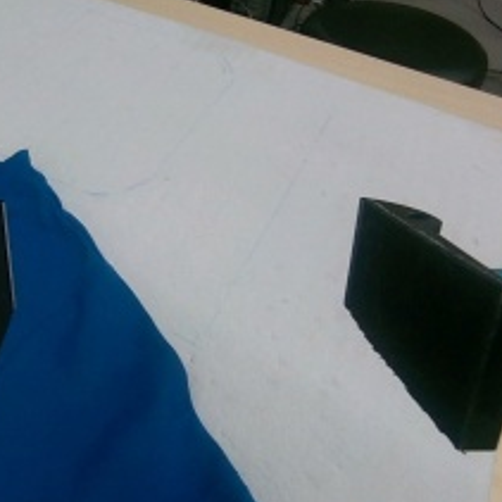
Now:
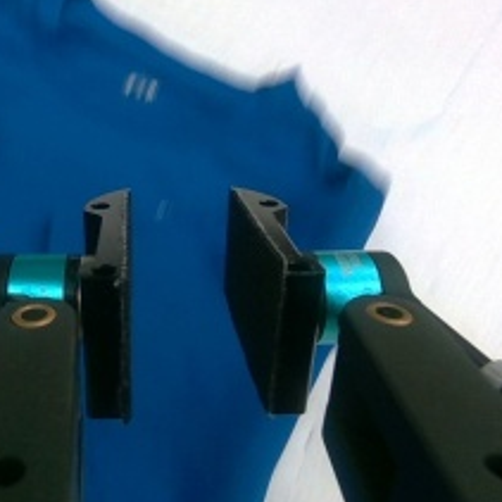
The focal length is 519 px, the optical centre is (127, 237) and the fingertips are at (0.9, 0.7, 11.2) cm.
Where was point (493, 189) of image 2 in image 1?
[185, 225]
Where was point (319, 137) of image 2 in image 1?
[42, 194]
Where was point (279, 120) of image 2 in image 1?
[10, 184]
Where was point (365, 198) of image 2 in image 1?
[86, 241]
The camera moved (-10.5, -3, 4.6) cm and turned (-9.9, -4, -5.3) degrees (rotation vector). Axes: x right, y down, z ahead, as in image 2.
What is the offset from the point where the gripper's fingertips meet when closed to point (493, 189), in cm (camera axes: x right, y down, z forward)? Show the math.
Match in image 1: (185, 225)
Lens distortion: small
Corrected for the turn = (185, 225) rotated by (9.9, 4, 5.3) degrees = (229, 141)
Shift in x = 229 - 493 = -264 px
Pixels from centre = 229 - 127 = 102 px
Depth = (focal length × move right - pixels from centre × move ahead) / shift = (519 × (-10.5) - 102 × 4.6) / (-264) = (-5449.5 - 469.2) / (-264) = -5918.7 / (-264) = 22.4 cm
Right of the camera ≈ 16.0 cm
Down from the camera ≈ -2.1 cm
From the fingertips = (right, down, depth) - fingertips = (16.0, -2.1, 22.4) - (0.9, 0.7, 11.2) = (15.1, -2.8, 11.2) cm
Would closing now pinch that exact spot? no
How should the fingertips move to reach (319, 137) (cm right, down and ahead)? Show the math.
Match in image 1: (42, 194)
Lens distortion: small
Corrected for the turn = (42, 194) rotated by (9.9, 4, 5.3) degrees = (85, 96)
Shift in x = 85 - 319 = -234 px
Pixels from centre = 85 - 127 = -42 px
Depth = (focal length × move right - pixels from centre × move ahead) / shift = (519 × (-10.5) - (-42) × 4.6) / (-234) = (-5449.5 - (-193.2)) / (-234) = -5256.3 / (-234) = 22.5 cm
Right of the camera = (x - centre x) × depth / focal length = (319 - 127) × 22.5 / 519 = 8.3 cm
Down from the camera = (y - centre y) × depth / focal length = (137 - 237) × 22.5 / 519 = -4.3 cm
From the fingertips = (right, down, depth) - fingertips = (8.3, -4.3, 22.5) - (0.9, 0.7, 11.2) = (7.4, -5.0, 11.3) cm
Would closing now pinch that exact spot? no
